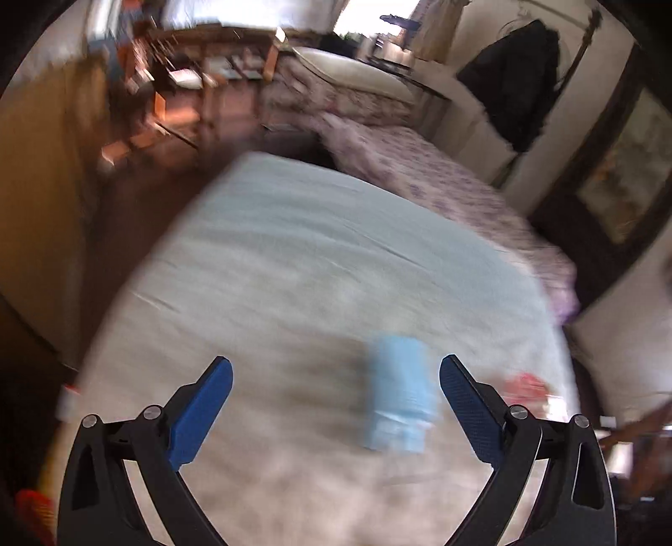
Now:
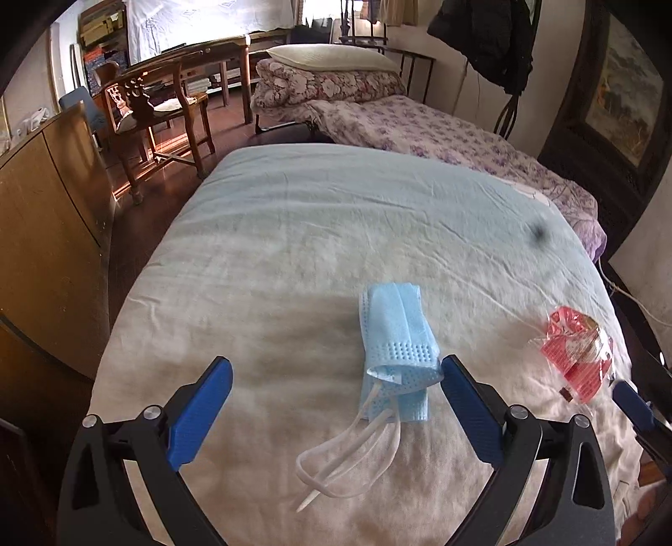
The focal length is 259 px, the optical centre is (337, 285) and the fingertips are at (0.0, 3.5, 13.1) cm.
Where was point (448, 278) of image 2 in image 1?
[444, 335]
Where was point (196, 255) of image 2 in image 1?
[218, 267]
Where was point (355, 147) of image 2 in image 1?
[369, 182]
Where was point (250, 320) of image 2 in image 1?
[272, 347]
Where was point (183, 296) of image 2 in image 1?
[200, 308]
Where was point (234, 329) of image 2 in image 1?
[256, 353]
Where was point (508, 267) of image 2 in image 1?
[490, 331]
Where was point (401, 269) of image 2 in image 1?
[408, 323]
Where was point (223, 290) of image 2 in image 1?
[246, 311]
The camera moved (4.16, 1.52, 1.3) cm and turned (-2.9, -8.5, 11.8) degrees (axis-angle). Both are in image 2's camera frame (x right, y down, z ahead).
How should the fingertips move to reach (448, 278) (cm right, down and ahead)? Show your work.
Match in image 1: (444, 335)
Lens distortion: too large to triangulate
Depth by eye ~ 16.8 cm
Right of the camera ~ 7.7 cm
Down from the camera ~ -0.5 cm
From the fingertips = (right, down, depth) - fingertips = (7.7, -0.5, 16.8) - (0.0, 3.5, 13.1) = (7.7, -4.0, 3.7) cm
Between the fingers? no
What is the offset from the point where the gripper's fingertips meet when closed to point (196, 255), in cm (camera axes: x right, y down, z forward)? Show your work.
Match in image 1: (218, 267)
Lens distortion: too large to triangulate
Depth by eye ~ 16.9 cm
Right of the camera ~ -10.3 cm
Down from the camera ~ -2.2 cm
From the fingertips = (right, down, depth) - fingertips = (-10.3, -2.2, 16.9) - (0.0, 3.5, 13.1) = (-10.3, -5.7, 3.8) cm
Between the fingers? no
